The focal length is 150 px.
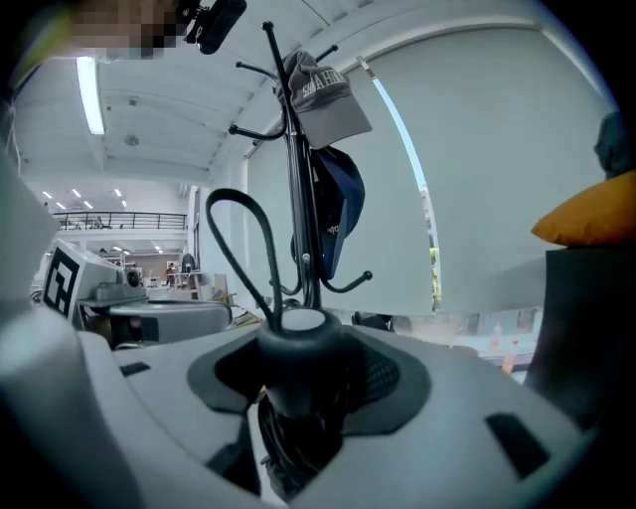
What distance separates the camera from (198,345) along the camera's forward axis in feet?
0.203

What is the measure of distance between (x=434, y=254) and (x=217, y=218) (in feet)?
8.015

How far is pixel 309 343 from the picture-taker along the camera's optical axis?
78 mm

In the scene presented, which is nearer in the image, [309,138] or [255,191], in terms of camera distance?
[309,138]

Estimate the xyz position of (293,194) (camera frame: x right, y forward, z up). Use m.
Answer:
(-0.032, 0.244, 0.102)

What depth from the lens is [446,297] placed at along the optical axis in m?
0.539

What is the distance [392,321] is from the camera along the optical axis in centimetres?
73.6

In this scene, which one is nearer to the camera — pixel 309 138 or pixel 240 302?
pixel 309 138

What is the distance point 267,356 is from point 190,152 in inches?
111.81

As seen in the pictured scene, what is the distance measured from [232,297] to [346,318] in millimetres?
1355

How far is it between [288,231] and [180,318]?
1.141 m

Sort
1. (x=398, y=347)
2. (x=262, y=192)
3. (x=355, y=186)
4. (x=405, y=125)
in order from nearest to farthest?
(x=398, y=347) → (x=355, y=186) → (x=405, y=125) → (x=262, y=192)

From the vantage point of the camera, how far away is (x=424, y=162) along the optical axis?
561 millimetres

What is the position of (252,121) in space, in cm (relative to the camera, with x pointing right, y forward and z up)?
(-64.6, 125.6, 144.4)

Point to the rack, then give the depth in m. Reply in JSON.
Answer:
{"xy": [298, 199], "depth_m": 0.238}

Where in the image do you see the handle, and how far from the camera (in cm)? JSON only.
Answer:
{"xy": [300, 349], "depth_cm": 7.7}

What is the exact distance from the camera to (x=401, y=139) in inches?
24.30

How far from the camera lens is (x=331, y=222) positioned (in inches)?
12.23

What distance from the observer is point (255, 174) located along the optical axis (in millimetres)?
1554
